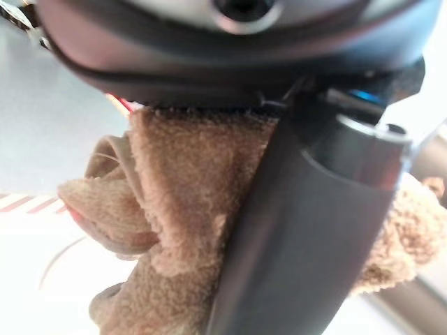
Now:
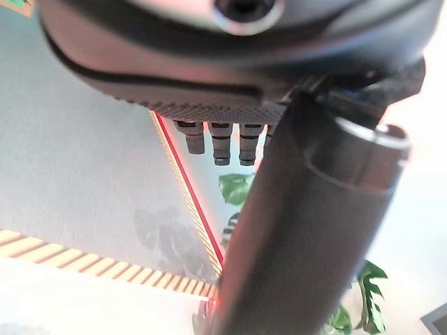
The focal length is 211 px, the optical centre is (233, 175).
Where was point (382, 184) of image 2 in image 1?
on the gripper
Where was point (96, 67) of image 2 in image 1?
on the gripper
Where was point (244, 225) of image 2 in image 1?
moved
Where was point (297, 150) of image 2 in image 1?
on the gripper
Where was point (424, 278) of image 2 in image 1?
hidden
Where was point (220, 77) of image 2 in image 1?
moved
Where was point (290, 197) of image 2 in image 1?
on the gripper
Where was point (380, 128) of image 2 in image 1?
on the gripper
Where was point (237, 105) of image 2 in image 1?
on the gripper
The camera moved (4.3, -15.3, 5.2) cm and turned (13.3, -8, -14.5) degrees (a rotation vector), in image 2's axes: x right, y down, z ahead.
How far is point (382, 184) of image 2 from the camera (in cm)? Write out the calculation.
Match in image 1: it moves with the camera, so can't triangulate
Estimated depth ≈ 6.1 cm
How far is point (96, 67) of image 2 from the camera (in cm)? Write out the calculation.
Match in image 1: it moves with the camera, so can't triangulate
Estimated depth ≈ 6.1 cm
